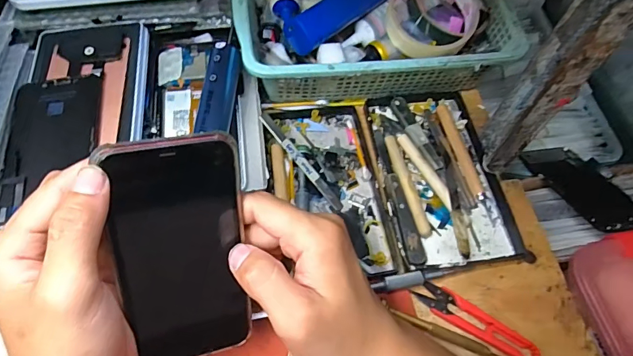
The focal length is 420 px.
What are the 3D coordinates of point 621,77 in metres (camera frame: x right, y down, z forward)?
(0.410, -0.136, 0.583)

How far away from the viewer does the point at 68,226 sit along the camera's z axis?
19.1cm

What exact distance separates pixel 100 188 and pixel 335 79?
25.1cm

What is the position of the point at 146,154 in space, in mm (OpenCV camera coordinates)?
(-91, -13, 223)

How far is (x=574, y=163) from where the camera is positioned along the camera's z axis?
51.4 cm

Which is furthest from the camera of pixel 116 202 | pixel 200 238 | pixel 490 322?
pixel 490 322

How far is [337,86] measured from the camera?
0.415 metres

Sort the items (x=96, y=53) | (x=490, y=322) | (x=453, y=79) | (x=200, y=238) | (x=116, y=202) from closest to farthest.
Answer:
1. (x=116, y=202)
2. (x=200, y=238)
3. (x=490, y=322)
4. (x=96, y=53)
5. (x=453, y=79)

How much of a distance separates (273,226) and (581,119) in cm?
50.2

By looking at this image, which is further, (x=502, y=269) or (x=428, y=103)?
(x=428, y=103)

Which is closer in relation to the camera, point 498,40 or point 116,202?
point 116,202

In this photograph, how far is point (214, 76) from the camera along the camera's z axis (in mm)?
366

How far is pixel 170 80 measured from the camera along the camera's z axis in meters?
0.402

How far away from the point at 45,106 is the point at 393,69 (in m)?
0.302

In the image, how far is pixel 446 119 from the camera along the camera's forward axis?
16.76 inches

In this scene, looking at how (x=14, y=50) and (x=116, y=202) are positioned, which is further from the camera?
(x=14, y=50)

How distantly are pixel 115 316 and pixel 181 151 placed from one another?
90mm

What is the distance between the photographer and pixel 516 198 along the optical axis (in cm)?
40.3

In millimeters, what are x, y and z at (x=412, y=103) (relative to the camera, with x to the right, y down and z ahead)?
(100, -78, 446)

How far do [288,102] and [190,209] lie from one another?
0.698 feet

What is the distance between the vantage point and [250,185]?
376mm

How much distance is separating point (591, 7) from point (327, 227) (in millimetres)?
213

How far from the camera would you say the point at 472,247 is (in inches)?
14.76
